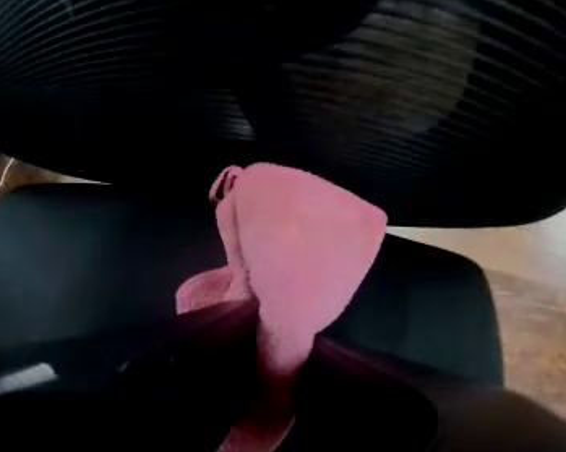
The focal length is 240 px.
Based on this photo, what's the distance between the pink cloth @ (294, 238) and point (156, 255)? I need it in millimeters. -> 83 millimeters or so.
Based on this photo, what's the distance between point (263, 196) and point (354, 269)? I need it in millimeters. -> 57 millimeters or so.
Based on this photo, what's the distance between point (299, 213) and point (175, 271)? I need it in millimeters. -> 76 millimeters or so.
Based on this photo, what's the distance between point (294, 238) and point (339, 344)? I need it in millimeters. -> 50 millimeters or so.
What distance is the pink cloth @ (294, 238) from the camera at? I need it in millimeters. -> About 117 millimeters.
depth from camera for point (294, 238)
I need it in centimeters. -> I'd estimate 11.7 centimeters.
